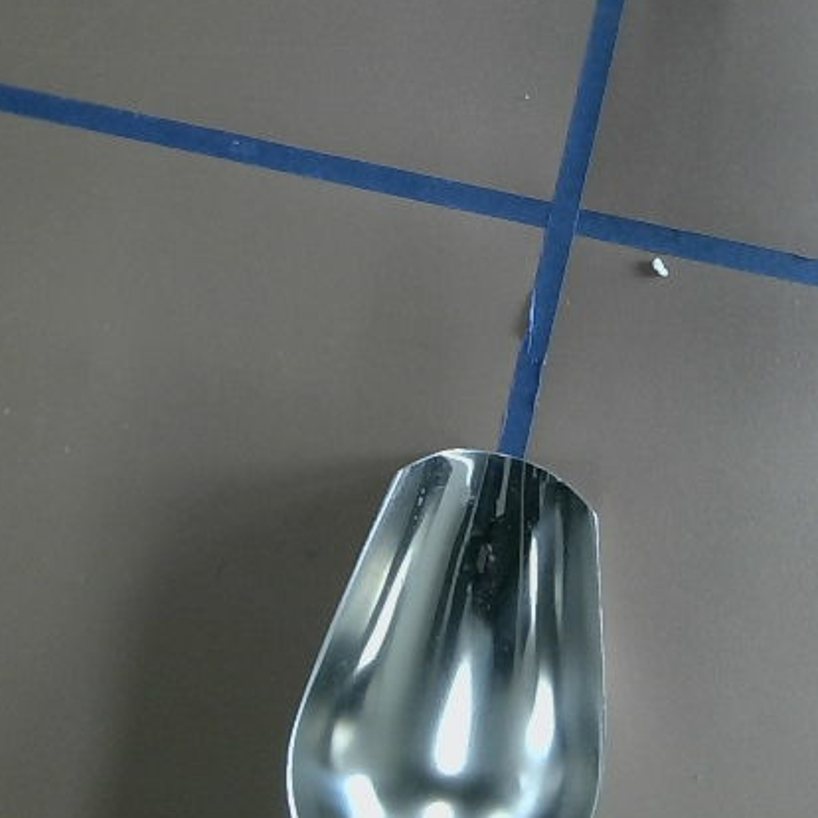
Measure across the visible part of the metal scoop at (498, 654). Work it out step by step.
Actual size: about 9.3 cm
Opposite edges: (321, 654), (601, 654)
Size in pixels = 601 - 321 = 280 px
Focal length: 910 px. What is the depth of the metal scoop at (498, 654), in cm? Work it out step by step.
Depth = focal length * actual size / size in pixels = 910 * 9.3 / 280 = 30.2 cm
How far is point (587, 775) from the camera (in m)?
0.296
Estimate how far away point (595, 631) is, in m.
0.312
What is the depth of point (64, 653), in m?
0.324
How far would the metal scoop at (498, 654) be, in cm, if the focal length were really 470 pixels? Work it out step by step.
Depth = focal length * actual size / size in pixels = 470 * 9.3 / 280 = 15.6 cm
